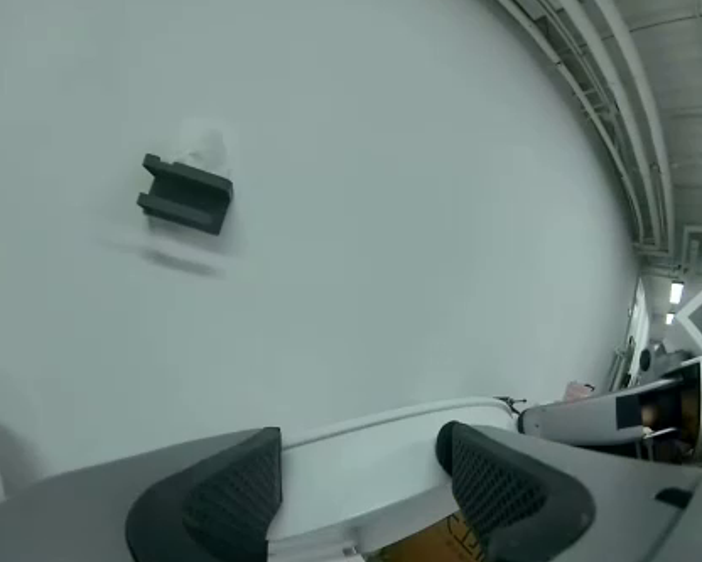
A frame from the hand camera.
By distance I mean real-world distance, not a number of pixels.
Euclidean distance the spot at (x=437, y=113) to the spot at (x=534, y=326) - 1026 millimetres
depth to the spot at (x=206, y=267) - 512 millimetres
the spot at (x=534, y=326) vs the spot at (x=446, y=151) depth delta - 300 millimetres
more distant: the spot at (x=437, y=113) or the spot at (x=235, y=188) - the spot at (x=437, y=113)
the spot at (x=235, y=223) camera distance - 529 millimetres
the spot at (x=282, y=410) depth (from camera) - 593 millimetres
